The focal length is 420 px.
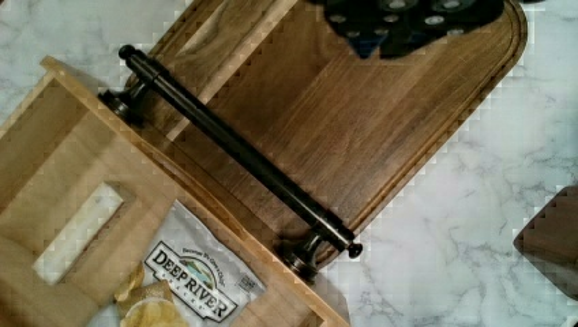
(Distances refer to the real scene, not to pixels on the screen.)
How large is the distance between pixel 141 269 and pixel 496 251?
375 mm

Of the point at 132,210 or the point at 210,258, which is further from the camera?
the point at 132,210

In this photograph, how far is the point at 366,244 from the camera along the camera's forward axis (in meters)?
0.464

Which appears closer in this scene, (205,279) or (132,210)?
(205,279)

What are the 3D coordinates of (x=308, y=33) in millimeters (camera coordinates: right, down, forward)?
(14, -139, 464)

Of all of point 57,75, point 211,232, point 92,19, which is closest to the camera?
point 57,75

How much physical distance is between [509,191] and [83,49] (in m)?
0.517

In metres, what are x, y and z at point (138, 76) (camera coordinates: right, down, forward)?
(-0.156, -0.081, 0.417)

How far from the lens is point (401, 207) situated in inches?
18.23

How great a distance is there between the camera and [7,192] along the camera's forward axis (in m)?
0.457

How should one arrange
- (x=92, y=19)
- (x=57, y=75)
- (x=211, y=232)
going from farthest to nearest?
1. (x=92, y=19)
2. (x=211, y=232)
3. (x=57, y=75)

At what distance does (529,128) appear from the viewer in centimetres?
45.5

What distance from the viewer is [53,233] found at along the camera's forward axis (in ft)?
1.542

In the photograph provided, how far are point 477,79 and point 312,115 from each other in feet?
0.586

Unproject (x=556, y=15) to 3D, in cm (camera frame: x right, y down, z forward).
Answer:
(28.3, -15.6, 45.5)

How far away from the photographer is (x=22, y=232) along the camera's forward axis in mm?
472

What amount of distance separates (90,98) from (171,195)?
0.131m

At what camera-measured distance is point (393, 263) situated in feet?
1.514

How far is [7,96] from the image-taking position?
51.5 centimetres

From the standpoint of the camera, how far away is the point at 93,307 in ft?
1.511

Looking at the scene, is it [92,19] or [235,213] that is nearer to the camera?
[235,213]

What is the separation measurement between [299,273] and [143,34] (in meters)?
0.337

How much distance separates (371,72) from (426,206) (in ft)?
0.517
